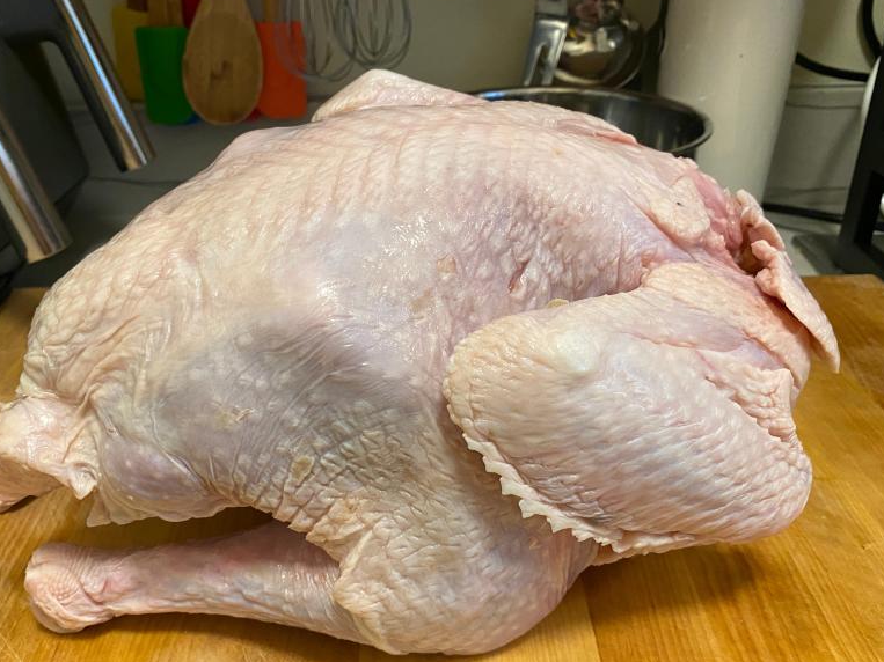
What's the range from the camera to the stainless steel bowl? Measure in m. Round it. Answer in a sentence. Measured from the camera, the stainless steel bowl is 0.86 metres away.
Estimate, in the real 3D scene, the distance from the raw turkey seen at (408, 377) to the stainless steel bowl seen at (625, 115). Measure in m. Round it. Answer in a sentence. Going straight from the raw turkey seen at (408, 377) to the stainless steel bowl seen at (625, 115) covers 0.41 metres.
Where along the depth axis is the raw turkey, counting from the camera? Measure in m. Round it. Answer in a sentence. As far as I can tell, the raw turkey is 0.53 metres from the camera.
